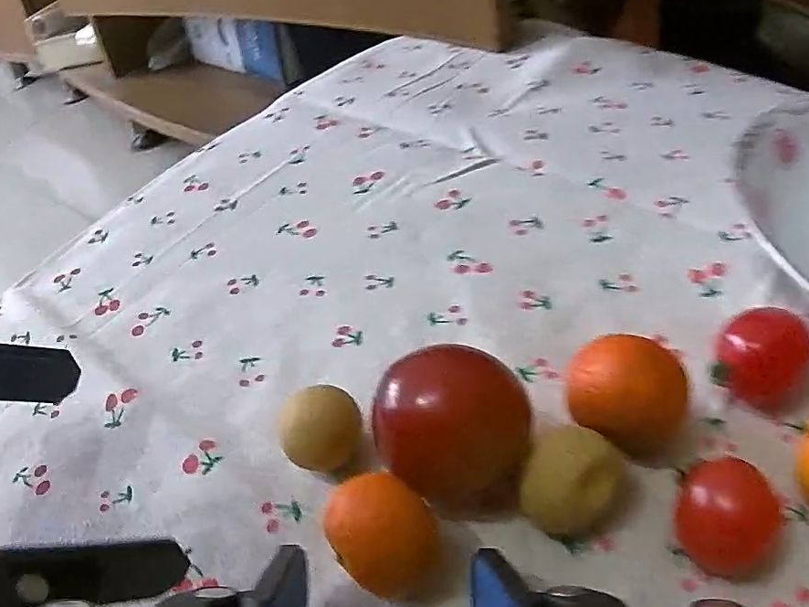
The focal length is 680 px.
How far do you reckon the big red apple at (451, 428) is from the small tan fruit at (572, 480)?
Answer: My estimate is 3.4 centimeters.
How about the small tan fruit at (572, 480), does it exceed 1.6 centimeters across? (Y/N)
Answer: Y.
